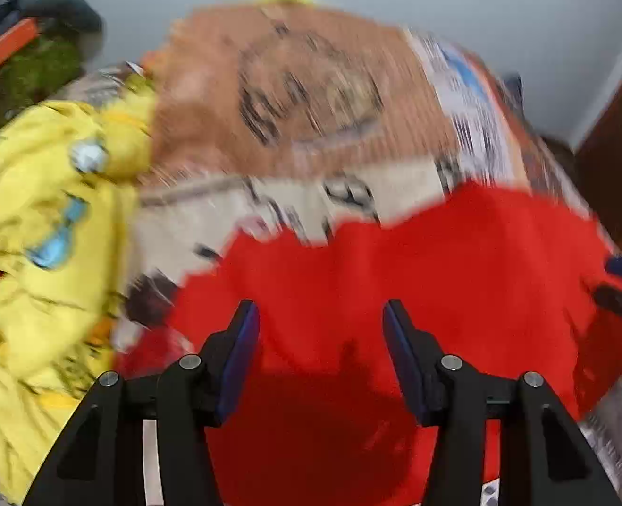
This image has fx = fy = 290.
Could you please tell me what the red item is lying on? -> A printed, multicoloured cover
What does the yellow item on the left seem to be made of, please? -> Soft fabric
Is pixel x=479, y=47 further back in the scene than the printed bedspread seen at x=302, y=85? -> Yep.
If you measured from the camera, how much farther would pixel x=510, y=51 be than pixel x=200, y=128? No need to be exact. Spell it out. -> Sixty centimetres.
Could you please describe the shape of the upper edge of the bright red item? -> Its upper edge is wavy and uneven.
